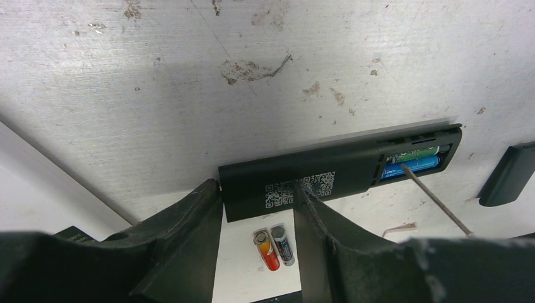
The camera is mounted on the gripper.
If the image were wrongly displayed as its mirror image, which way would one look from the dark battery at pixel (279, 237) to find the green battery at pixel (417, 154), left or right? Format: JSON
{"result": "left"}
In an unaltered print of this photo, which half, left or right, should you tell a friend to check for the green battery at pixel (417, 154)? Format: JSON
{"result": "right"}
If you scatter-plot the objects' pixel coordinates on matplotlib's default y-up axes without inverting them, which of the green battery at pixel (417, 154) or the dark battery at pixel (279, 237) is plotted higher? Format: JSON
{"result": "the dark battery"}
